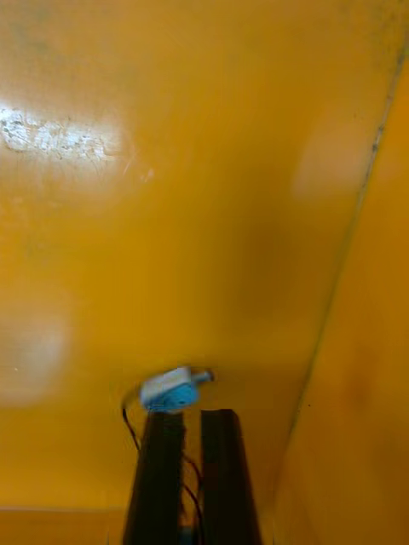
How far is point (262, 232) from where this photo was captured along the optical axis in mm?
124

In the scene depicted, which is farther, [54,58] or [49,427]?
[49,427]

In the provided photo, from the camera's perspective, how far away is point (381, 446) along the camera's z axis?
0.10 meters

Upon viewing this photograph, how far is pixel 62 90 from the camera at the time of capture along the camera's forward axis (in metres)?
0.10

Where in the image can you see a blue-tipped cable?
(170,392)

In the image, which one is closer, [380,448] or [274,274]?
[380,448]

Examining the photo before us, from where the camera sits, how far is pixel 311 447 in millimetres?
137

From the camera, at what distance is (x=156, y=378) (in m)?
0.13

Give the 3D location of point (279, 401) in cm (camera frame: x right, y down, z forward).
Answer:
(3.6, 6.0, 14.5)

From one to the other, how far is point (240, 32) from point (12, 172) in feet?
0.28

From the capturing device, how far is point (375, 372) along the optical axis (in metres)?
0.11

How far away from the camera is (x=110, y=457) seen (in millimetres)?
142

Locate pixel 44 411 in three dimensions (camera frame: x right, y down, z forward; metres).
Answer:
(-0.060, 0.059, 0.132)

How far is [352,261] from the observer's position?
0.421ft

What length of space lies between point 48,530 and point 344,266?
0.16m

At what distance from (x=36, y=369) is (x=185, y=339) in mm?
58

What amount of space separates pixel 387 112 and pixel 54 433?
177 mm
